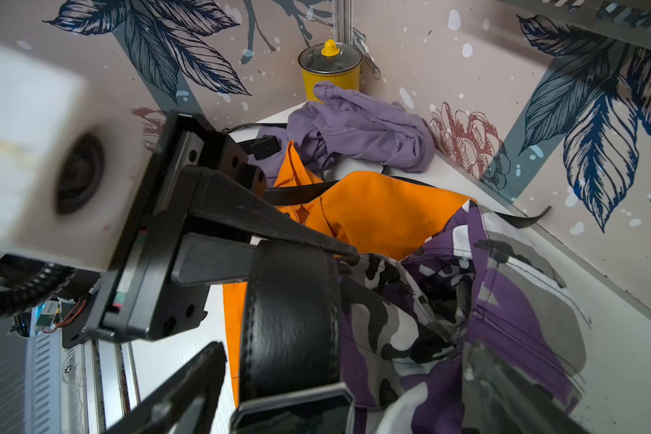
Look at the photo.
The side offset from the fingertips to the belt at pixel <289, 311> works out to 0.8 inches to the left.
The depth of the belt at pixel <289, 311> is 3.6 inches.
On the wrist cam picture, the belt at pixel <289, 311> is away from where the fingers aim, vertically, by 0.7 inches up.
